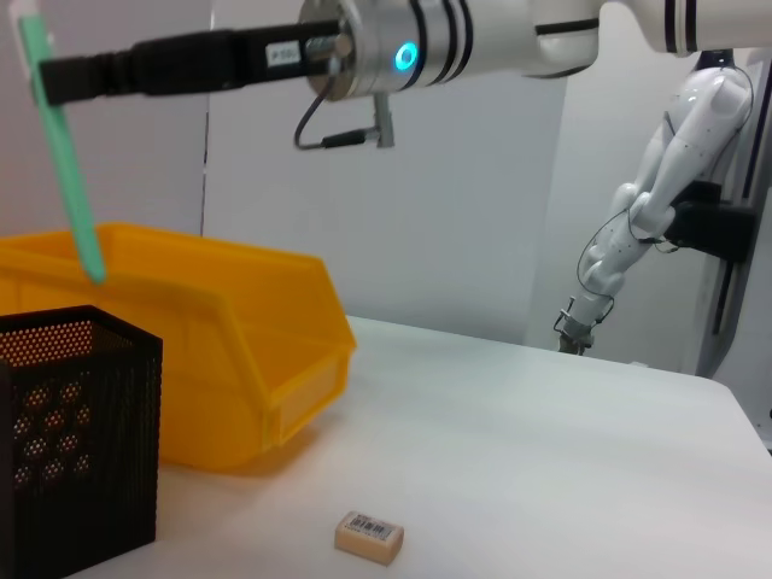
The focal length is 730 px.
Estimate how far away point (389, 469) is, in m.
0.49
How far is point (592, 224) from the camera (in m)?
2.41
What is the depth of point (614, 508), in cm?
47.1
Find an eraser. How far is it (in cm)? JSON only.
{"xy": [363, 536], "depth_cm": 38.5}
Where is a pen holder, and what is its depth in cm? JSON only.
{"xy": [79, 368], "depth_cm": 32.5}
